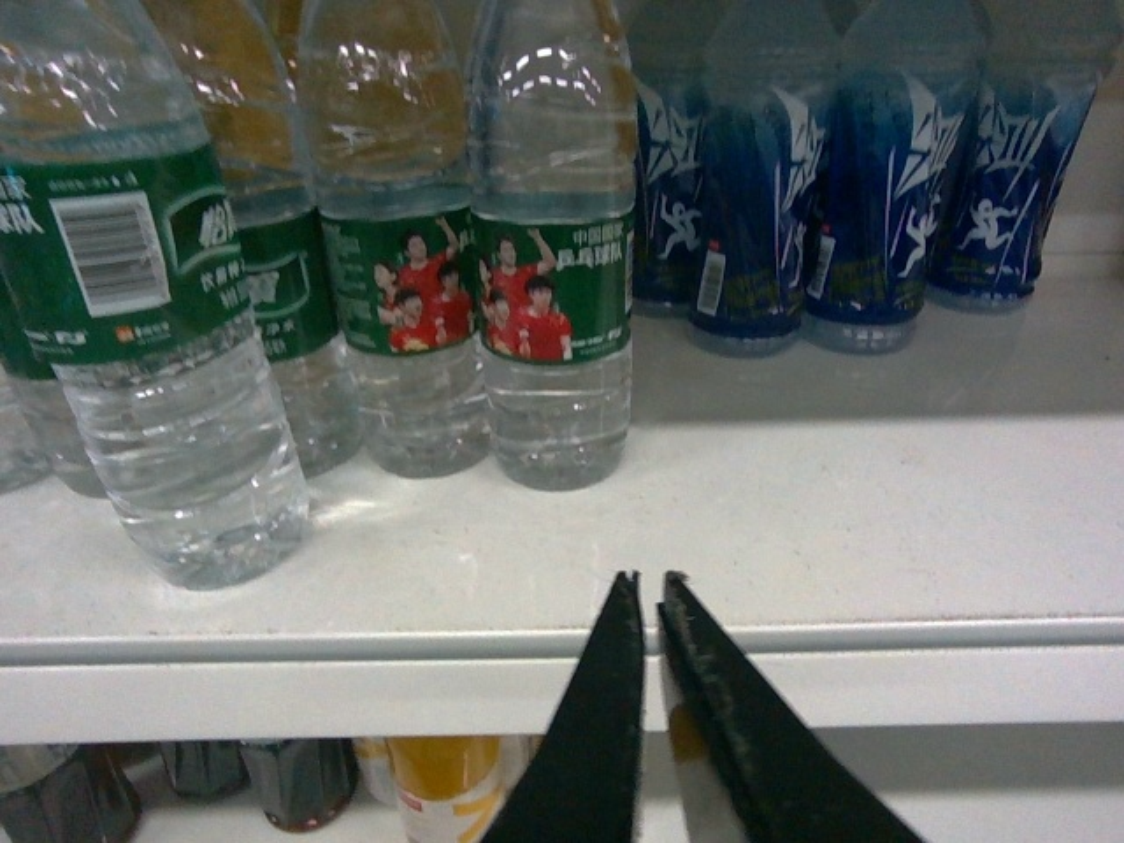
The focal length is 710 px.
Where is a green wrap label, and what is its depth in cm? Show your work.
Position in the image: (118, 250)
Edge pixels: (114, 161), (132, 359)
Apparent size = sqrt((132 - 114)^2 + (359 - 161)^2) = 199 px
True size ≈ 5.2 cm
Depth = focal length * true size / apparent size = 710 * 5.2 / 199 = 18.6 cm
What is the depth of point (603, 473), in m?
0.31
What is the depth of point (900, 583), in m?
0.25
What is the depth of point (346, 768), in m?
0.47
